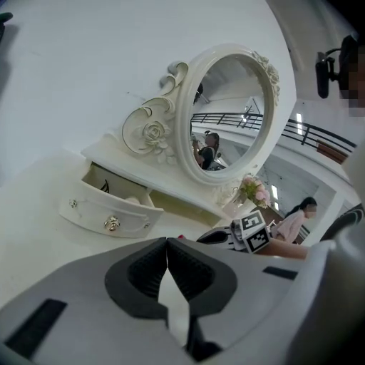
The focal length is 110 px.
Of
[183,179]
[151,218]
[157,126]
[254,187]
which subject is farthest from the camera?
[254,187]

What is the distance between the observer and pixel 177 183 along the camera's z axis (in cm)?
41.3

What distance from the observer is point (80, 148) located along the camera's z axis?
9.64 inches

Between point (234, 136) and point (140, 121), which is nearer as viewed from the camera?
point (140, 121)

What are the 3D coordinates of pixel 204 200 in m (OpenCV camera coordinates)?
(0.097, 0.080, 0.474)

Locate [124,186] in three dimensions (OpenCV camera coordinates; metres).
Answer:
(-0.135, 0.009, 0.228)

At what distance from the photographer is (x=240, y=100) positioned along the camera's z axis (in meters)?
3.918

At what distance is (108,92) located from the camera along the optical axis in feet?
0.699

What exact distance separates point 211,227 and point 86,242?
20.14 inches

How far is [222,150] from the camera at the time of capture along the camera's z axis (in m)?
4.122

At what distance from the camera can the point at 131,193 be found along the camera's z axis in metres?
0.239

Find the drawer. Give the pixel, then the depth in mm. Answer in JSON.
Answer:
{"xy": [109, 211], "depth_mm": 132}

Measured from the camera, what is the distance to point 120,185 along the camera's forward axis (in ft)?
0.734

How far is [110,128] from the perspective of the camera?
26.4 cm

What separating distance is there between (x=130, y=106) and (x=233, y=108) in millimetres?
5348

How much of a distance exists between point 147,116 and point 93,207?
0.892 feet

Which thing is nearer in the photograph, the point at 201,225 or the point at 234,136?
the point at 201,225

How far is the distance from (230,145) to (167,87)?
167.66 inches
